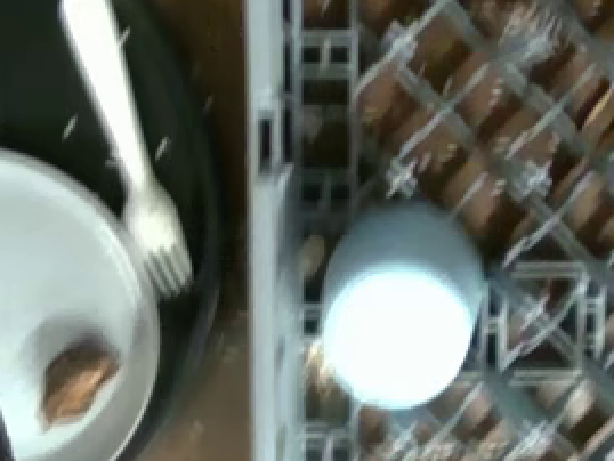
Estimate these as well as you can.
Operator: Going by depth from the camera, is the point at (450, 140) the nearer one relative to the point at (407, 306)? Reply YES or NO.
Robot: NO
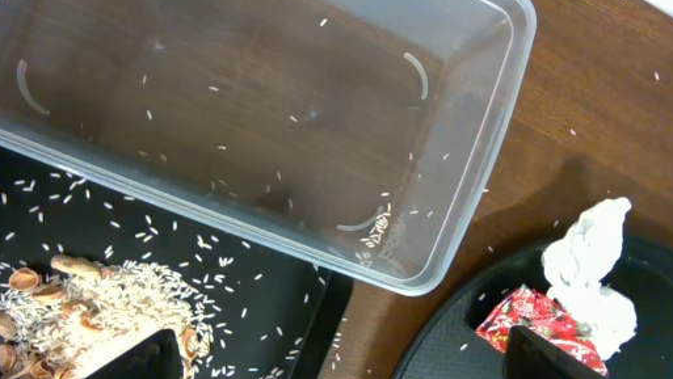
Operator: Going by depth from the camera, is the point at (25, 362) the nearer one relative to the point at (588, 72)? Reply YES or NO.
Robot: YES
